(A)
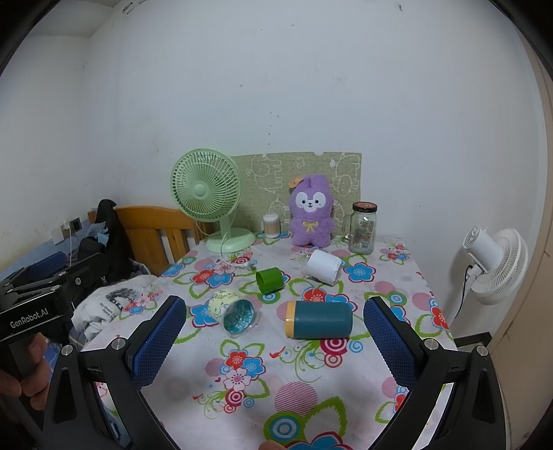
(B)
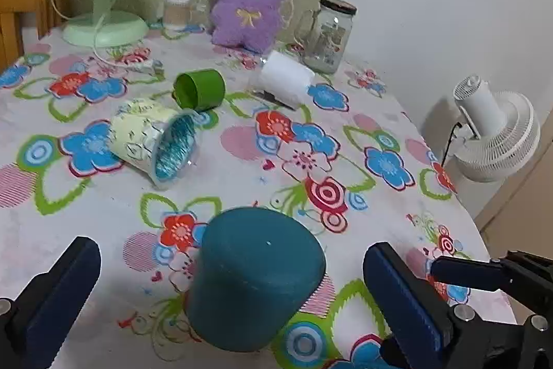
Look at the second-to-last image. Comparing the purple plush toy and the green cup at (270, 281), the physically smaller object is the green cup.
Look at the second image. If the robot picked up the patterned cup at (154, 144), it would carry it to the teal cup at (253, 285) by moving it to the right in the frame.
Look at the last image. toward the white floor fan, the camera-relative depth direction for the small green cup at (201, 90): farther
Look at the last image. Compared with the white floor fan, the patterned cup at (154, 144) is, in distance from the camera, closer.
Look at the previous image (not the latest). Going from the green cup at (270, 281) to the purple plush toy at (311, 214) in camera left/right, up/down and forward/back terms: 12 cm right, 16 cm up and 18 cm forward.
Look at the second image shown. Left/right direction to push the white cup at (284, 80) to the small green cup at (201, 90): left.
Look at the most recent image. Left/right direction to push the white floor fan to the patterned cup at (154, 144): left.
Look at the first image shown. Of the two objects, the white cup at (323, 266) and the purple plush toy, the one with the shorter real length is the white cup.
